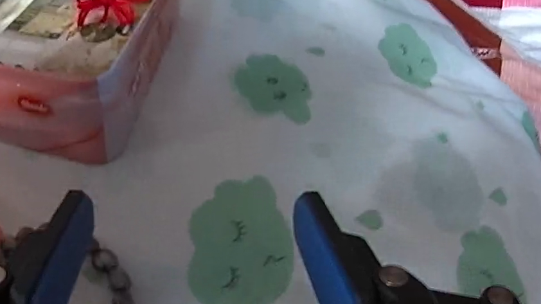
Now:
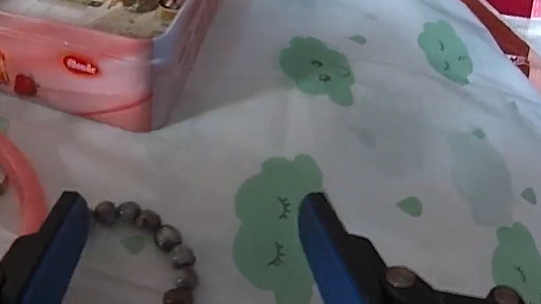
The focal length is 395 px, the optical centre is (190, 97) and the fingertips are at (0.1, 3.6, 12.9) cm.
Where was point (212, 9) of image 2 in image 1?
[166, 35]
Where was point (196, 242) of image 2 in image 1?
[149, 268]
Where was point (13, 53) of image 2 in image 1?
out of view
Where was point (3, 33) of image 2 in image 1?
out of view
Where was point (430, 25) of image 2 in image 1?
[392, 29]
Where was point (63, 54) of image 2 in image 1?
[17, 95]
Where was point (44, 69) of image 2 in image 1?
[1, 110]
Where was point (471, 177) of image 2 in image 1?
[435, 184]
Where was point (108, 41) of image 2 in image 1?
[56, 81]
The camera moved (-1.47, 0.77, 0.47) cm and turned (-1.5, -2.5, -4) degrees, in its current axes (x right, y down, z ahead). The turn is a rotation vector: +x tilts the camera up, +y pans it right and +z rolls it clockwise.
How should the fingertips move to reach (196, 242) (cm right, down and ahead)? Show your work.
In image 1: (149, 268)
Lens distortion: too large to triangulate
Estimated depth ≈ 13.3 cm
Right of the camera ≈ 0.2 cm
Down from the camera ≈ 5.1 cm
Offset = (right, down, depth) - fingertips = (0.2, 5.1, 13.3) - (0.1, 3.6, 12.9) = (0.1, 1.5, 0.4) cm
If I closed now, would that point be between the fingertips? maybe
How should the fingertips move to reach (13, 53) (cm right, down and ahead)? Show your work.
In image 1: out of view, so can't triangulate
Estimated depth ≈ 16.0 cm
Right of the camera ≈ -7.8 cm
Down from the camera ≈ -1.9 cm
Offset = (right, down, depth) - fingertips = (-7.8, -1.9, 16.0) - (0.1, 3.6, 12.9) = (-7.9, -5.5, 3.1) cm
If I closed now, would that point be between the fingertips? no
